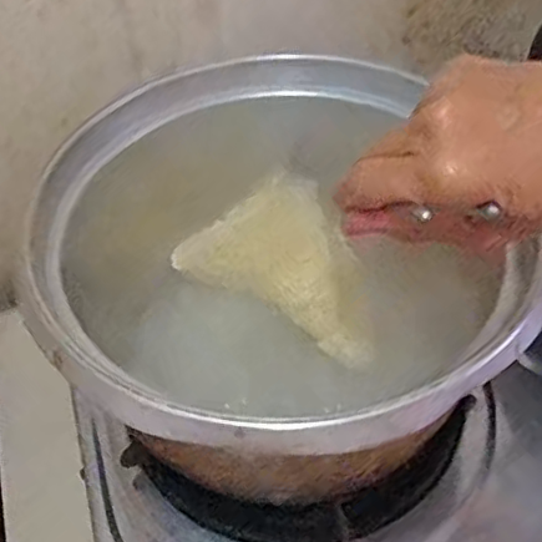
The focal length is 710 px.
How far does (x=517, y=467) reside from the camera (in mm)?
457

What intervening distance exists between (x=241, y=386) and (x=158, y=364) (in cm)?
5.5

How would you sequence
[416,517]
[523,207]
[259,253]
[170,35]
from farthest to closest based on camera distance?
[170,35], [259,253], [416,517], [523,207]

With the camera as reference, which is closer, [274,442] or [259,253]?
[274,442]

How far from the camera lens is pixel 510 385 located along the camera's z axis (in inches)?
18.69

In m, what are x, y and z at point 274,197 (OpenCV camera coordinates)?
(0.002, -0.048, 0.469)

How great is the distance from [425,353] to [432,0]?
331 millimetres

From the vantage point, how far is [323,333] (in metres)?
0.452

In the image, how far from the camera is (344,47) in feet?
2.032

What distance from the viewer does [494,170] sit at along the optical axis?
0.868 feet

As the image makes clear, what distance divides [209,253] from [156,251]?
0.036m

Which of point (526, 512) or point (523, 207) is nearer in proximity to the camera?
point (523, 207)

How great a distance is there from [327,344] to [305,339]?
0.74 inches

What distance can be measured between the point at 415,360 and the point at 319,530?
11.9cm

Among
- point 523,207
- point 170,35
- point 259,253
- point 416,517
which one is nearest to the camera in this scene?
point 523,207

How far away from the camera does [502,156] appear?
0.869 ft

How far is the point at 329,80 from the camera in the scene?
16.70 inches

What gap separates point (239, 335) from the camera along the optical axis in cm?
46.9

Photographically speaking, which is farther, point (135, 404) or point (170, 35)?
point (170, 35)

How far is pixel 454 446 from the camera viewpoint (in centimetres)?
45.3

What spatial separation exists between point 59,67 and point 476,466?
0.425 m

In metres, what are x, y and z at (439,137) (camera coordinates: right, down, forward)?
(0.062, -0.049, 0.267)

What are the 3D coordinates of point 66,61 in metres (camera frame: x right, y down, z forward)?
(-0.160, -0.163, 0.559)
